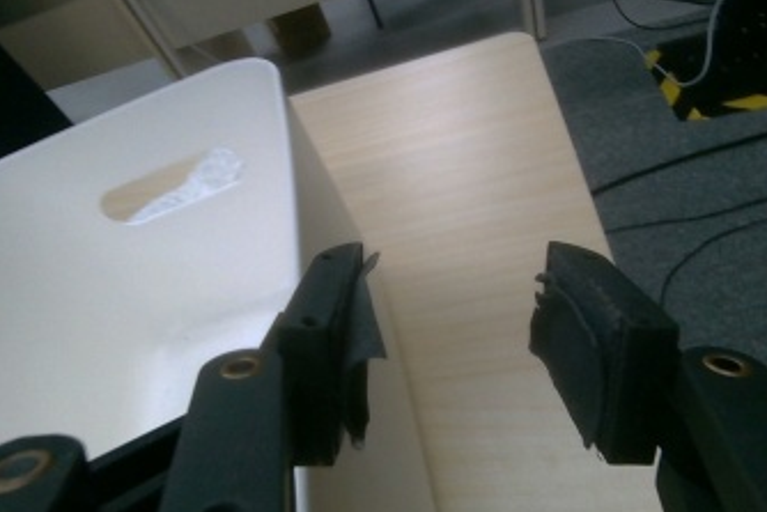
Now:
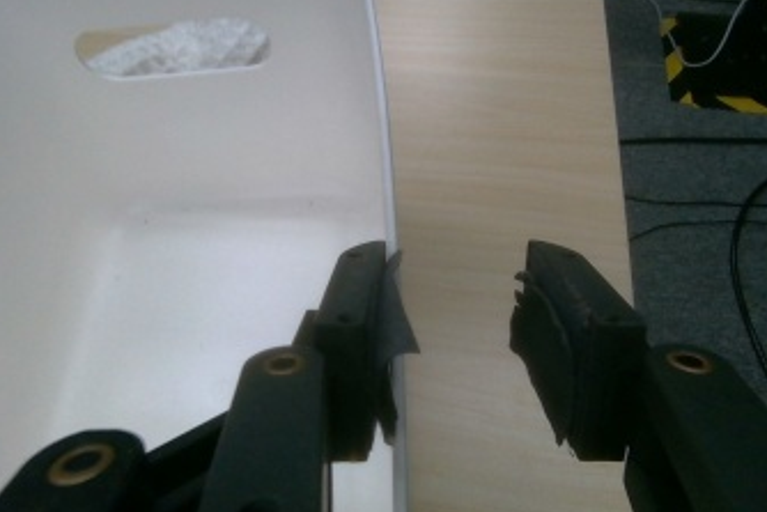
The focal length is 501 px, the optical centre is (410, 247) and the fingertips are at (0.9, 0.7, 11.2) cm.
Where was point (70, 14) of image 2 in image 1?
[88, 179]
